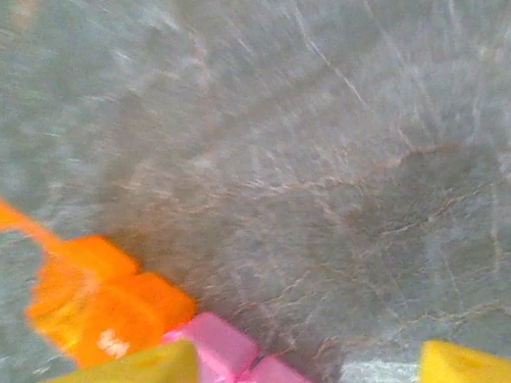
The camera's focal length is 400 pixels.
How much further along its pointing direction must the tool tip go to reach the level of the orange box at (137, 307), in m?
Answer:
0.038 m
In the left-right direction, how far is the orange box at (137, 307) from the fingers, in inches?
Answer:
left 2.3 in
